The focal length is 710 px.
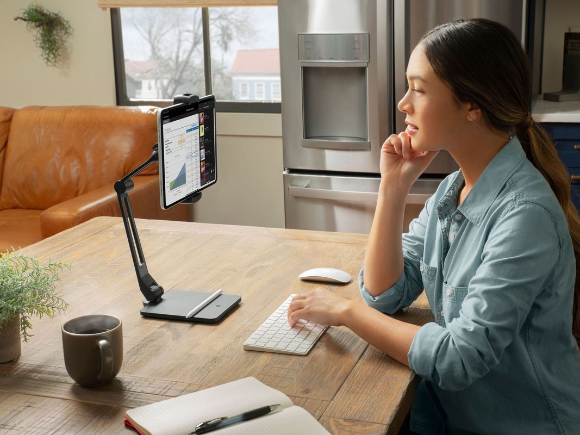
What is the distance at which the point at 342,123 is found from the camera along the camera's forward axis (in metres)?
3.09

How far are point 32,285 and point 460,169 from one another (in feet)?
2.68

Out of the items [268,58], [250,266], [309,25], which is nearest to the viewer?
[250,266]

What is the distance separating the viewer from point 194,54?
4043mm

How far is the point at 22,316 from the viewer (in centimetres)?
127

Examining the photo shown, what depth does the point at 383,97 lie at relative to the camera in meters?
2.92

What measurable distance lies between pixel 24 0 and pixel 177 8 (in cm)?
92

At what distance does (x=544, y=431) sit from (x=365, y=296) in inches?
16.8

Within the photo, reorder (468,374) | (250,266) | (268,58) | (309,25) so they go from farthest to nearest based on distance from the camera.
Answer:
(268,58)
(309,25)
(250,266)
(468,374)

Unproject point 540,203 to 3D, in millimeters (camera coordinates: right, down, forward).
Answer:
(417, -23, 1176)

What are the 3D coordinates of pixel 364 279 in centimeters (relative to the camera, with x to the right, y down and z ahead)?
(15, 13, 147)

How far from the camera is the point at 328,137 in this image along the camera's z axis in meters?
3.14

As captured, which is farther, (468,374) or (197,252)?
(197,252)

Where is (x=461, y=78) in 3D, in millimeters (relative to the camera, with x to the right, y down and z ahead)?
(295, -239, 1222)

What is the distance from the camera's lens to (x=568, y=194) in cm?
130

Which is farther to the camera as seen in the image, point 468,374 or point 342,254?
point 342,254

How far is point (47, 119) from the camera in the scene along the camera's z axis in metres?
3.68

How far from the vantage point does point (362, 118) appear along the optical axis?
3.04m

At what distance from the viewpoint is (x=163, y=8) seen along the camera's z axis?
159 inches

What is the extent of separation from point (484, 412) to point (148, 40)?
340cm

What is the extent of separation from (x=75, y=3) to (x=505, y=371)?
3.60 metres

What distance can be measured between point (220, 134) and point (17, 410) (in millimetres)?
3010
